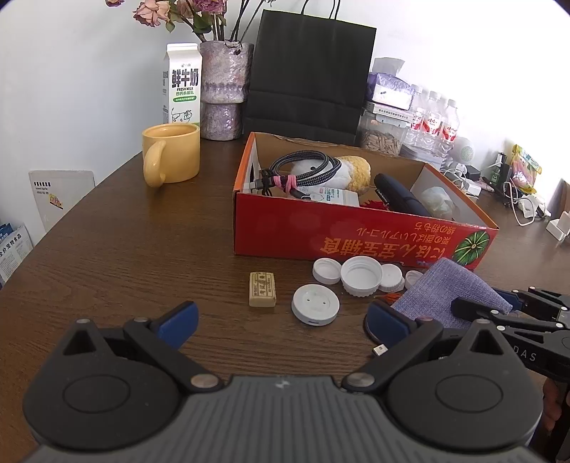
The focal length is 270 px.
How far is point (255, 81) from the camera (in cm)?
51.1
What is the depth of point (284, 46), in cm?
46.7
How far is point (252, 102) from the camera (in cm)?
53.9
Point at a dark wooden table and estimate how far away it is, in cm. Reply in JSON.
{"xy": [125, 249], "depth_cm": 25.3}
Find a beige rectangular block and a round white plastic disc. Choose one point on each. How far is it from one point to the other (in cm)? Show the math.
Beige rectangular block: at (263, 294), depth: about 21.7 cm
Round white plastic disc: at (315, 305), depth: about 21.8 cm
Gap in the image plane: about 4.5 cm
Depth gap = 21.8 - 21.7 = 0.1 cm
Straight-line distance = sqrt(gap in the image plane^2 + depth gap^2) = sqrt(4.5^2 + 0.1^2) = 4.5 cm
